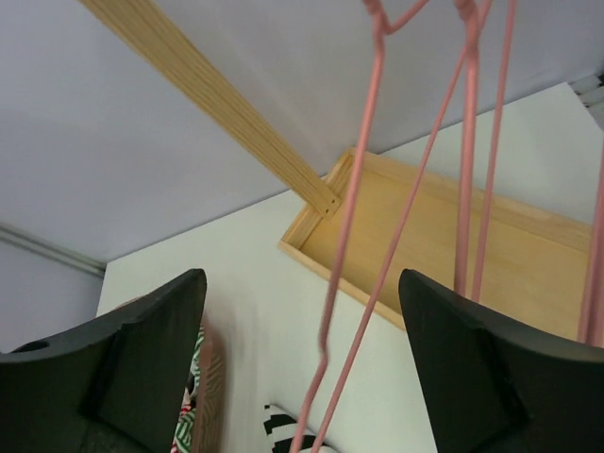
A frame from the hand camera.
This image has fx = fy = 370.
<question>Distance of the spot at pixel (589, 359) from the lens?</question>
<answer>Approximately 63 mm.</answer>
<question>In this picture, how far from the camera is the spot at pixel (539, 227)?</question>
<answer>507 mm, roughly.</answer>
<question>What's the depth of the spot at pixel (333, 245) in this frame?</question>
<answer>Close to 678 mm.</answer>
<question>What is the depth value of the spot at pixel (158, 87)?</question>
<answer>The spot at pixel (158, 87) sits about 557 mm away.</answer>
<question>Figure out whether the spot at pixel (219, 342) or the spot at pixel (537, 232) is nearer the camera.</question>
<answer>The spot at pixel (537, 232) is in front.</answer>
<question>what is distance between the spot at pixel (537, 232) and the spot at pixel (219, 342)</question>
<answer>Straight line: 540 mm.</answer>
<question>How far does the spot at pixel (453, 324) lie from the point of view of this shot?</question>
<answer>I'd estimate 99 mm.</answer>
